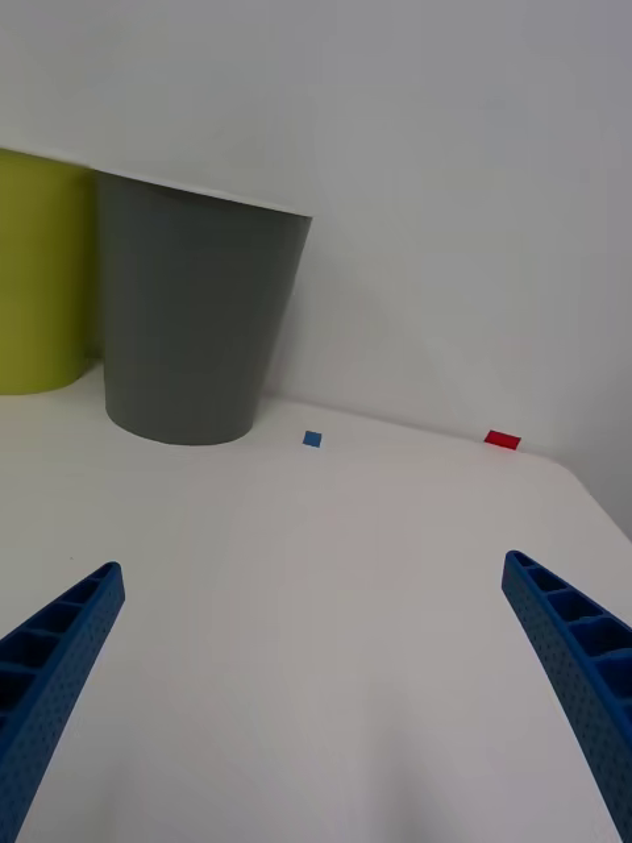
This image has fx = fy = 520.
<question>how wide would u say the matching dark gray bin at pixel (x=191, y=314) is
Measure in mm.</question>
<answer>162mm.</answer>
